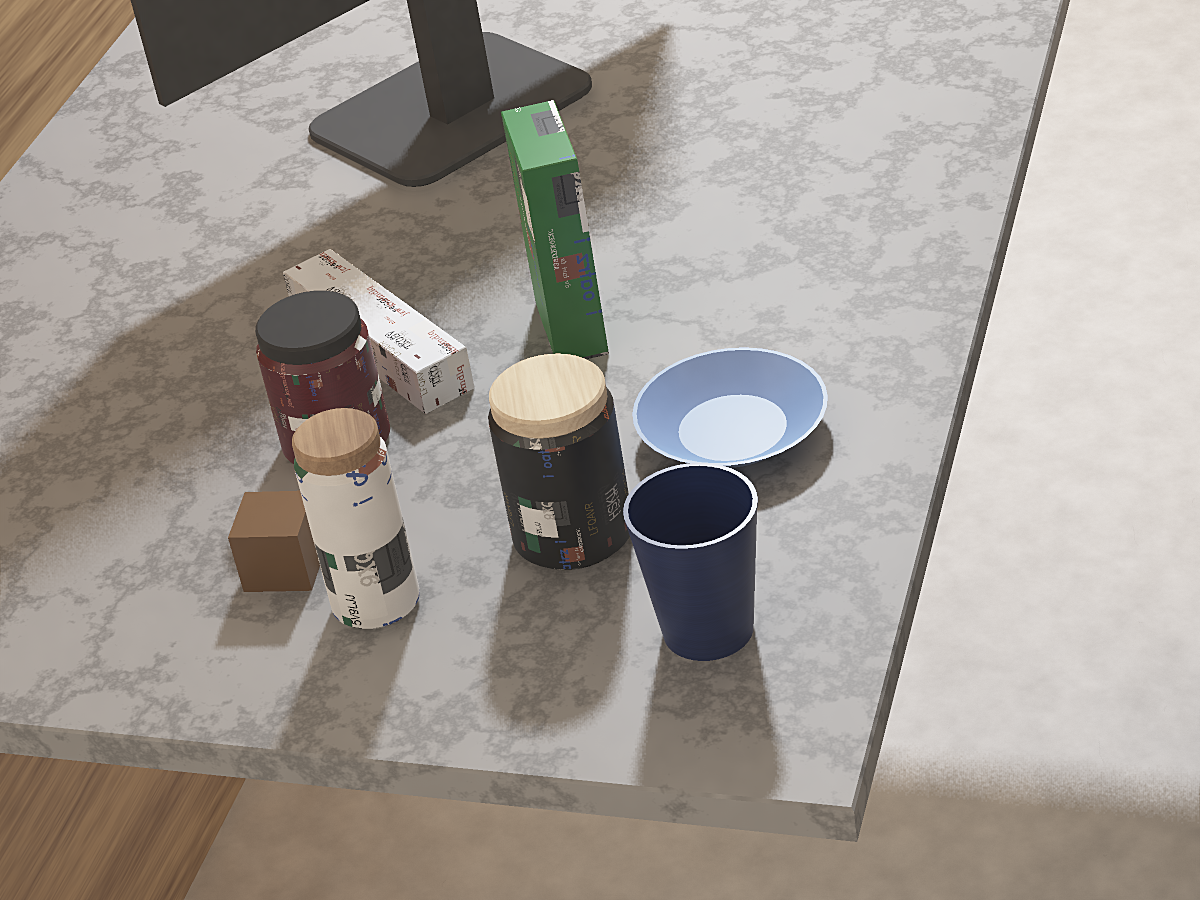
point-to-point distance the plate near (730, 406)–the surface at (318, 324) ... 0.3 m.
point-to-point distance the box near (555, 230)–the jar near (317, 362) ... 0.2 m.
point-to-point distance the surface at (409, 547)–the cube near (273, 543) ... 0.1 m.
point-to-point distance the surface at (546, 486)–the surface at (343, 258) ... 0.4 m.
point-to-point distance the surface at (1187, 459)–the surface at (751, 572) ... 1.6 m.
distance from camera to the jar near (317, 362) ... 1.8 m.
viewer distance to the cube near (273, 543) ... 1.7 m.
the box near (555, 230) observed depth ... 1.9 m.
